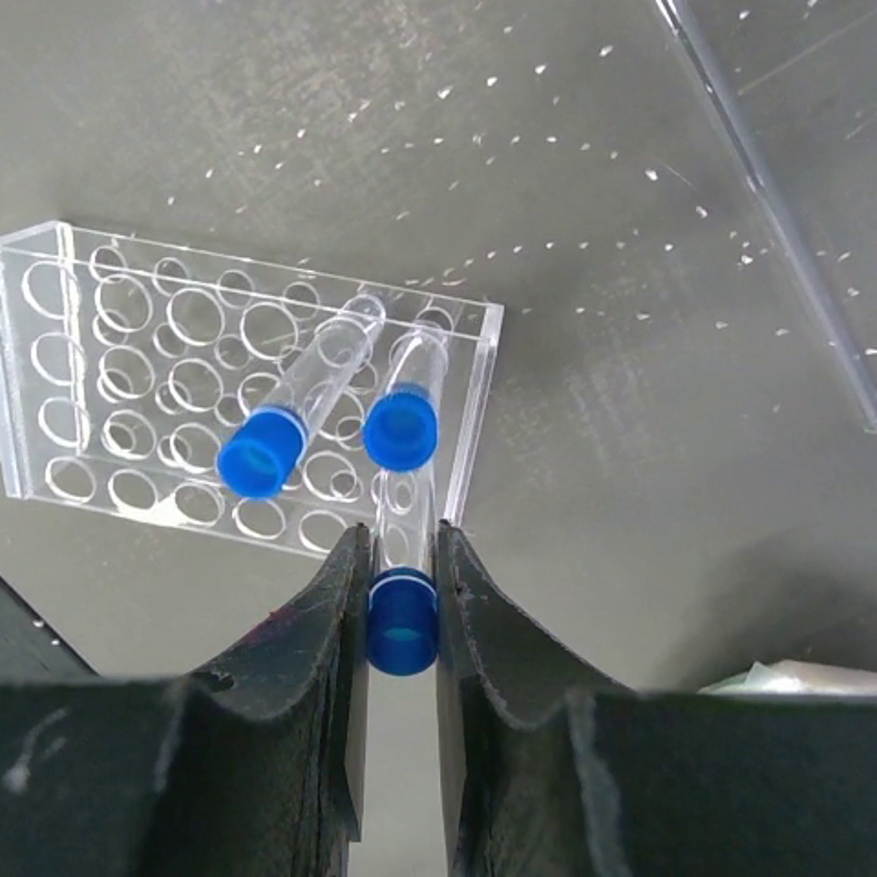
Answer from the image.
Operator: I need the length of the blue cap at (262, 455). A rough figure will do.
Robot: approximately 0.02 meters
